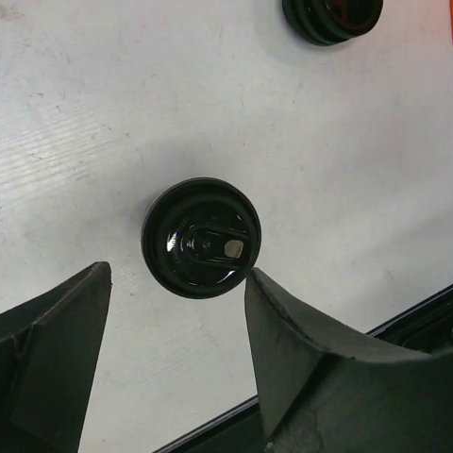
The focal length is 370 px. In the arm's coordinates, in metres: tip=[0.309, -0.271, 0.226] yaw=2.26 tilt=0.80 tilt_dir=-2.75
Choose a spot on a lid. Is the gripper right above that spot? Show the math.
Lid: pixel (202, 236)
Spot straight below the gripper: (122, 221)
Error right in the image ≈ 0.044 m
Error up in the image ≈ 0.000 m
Image right, in the arm's axes = (cos(yaw), sin(yaw)) = (cos(2.26), sin(2.26)) = (-0.636, 0.772)
Image up, in the arm's axes = (-sin(yaw), cos(yaw)) = (-0.772, -0.636)
Move = error right × image right + error up × image up = 0.044 × (-0.636, 0.772) + 0.000 × (-0.772, -0.636) = (-0.028, 0.034) m
Target = tip + move = (0.309, -0.271) + (-0.028, 0.034) = (0.281, -0.237) m
Length of the move = √((-0.028)² + 0.034²) = 0.044 m
Lined up (within 0.02 m)? 0.044 ≥ 0.02, so no
